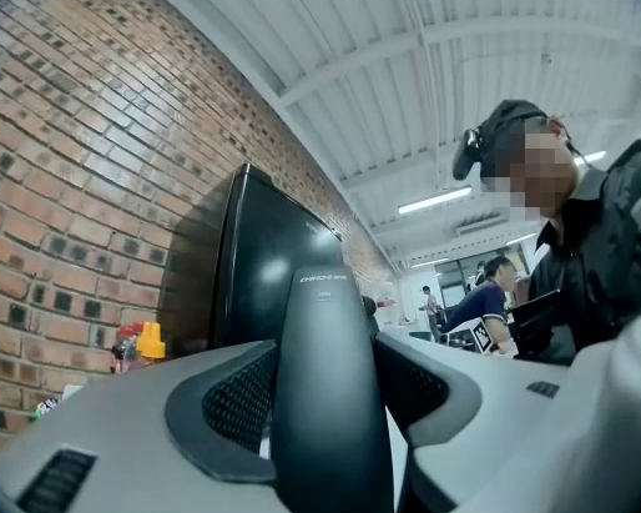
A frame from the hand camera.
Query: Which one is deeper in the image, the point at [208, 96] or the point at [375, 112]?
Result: the point at [375, 112]
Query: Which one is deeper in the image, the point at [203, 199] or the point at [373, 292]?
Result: the point at [373, 292]
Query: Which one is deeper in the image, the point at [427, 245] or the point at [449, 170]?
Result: the point at [427, 245]
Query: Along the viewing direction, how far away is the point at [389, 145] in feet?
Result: ~6.7 feet
